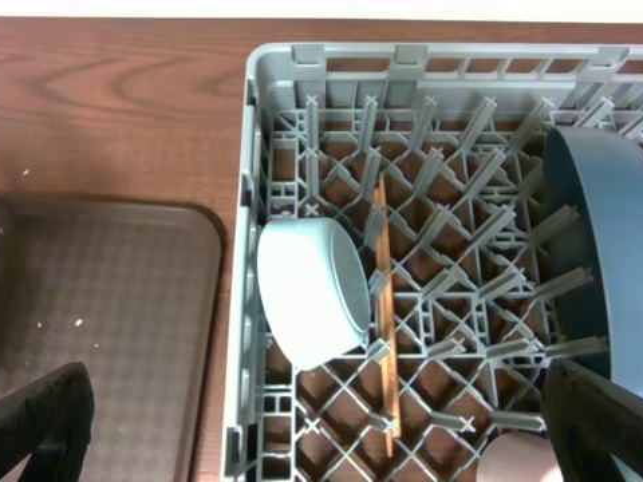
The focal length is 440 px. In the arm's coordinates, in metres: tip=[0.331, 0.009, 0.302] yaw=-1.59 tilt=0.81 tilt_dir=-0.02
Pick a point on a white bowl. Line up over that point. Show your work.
White bowl: at (312, 280)
Going straight down, the gripper lands at: (321, 410)
Offset right in the image ≈ -0.006 m
Offset up in the image ≈ 0.081 m
Image right, in the arm's axes = (cos(yaw), sin(yaw)) = (cos(-1.59), sin(-1.59)) = (-0.019, -1.000)
Image up, in the arm's axes = (-sin(yaw), cos(yaw)) = (1.000, -0.019)
Move = offset right × image right + offset up × image up = -0.006 × (-0.019, -1.000) + 0.081 × (1.000, -0.019) = (0.081, 0.004) m
Target = tip + move = (0.331, 0.009) + (0.081, 0.004) = (0.412, 0.013) m
Distance to move = √(0.081² + 0.004²) = 0.081 m
Already lined up (within 0.02 m)? 0.081 ≥ 0.02, so no
